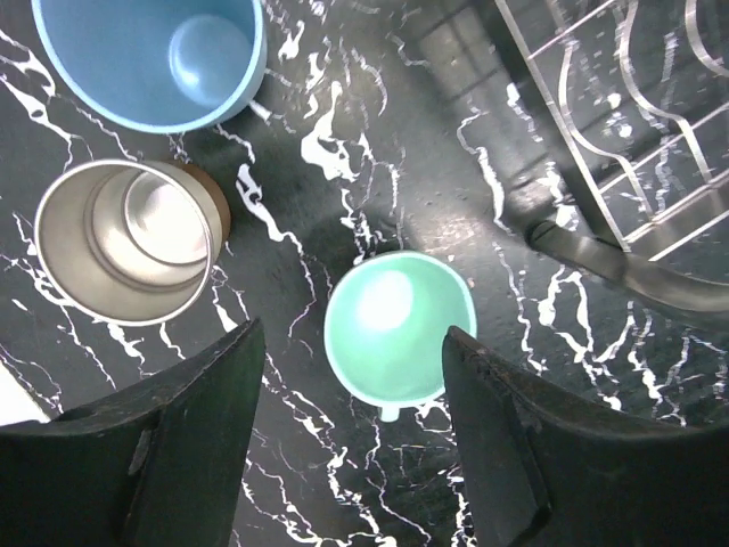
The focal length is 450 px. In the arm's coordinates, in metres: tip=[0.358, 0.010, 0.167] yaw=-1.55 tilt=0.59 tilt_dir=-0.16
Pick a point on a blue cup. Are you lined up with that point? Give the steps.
Blue cup: at (157, 65)
Going straight down, the gripper lands at: (327, 239)
Error right in the image ≈ -0.091 m
Error up in the image ≈ 0.101 m
Image right, in the arm's axes = (cos(yaw), sin(yaw)) = (cos(-1.55), sin(-1.55)) = (0.021, -1.000)
Image up, in the arm's axes = (-sin(yaw), cos(yaw)) = (1.000, 0.021)
Move = error right * image right + error up * image up = -0.091 * (0.021, -1.000) + 0.101 * (1.000, 0.021) = (0.099, 0.093) m
Goal = tip + move = (0.358, 0.010) + (0.099, 0.093) = (0.457, 0.103) m
Distance to move = sqrt(0.099^2 + 0.093^2) = 0.136 m
Lined up (within 0.02 m)? 0.136 >= 0.02, so no
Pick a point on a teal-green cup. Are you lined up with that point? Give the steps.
Teal-green cup: at (393, 308)
Going straight down, the gripper lands at: (327, 239)
Error right in the image ≈ 0.044 m
Error up in the image ≈ -0.048 m
Image right, in the arm's axes = (cos(yaw), sin(yaw)) = (cos(-1.55), sin(-1.55)) = (0.021, -1.000)
Image up, in the arm's axes = (-sin(yaw), cos(yaw)) = (1.000, 0.021)
Move = error right * image right + error up * image up = 0.044 * (0.021, -1.000) + (-0.048) * (1.000, 0.021) = (-0.047, -0.045) m
Goal = tip + move = (0.358, 0.010) + (-0.047, -0.045) = (0.311, -0.035) m
Distance to move = sqrt((-0.047)^2 + (-0.045)^2) = 0.065 m
Lined up (within 0.02 m)? 0.065 >= 0.02, so no
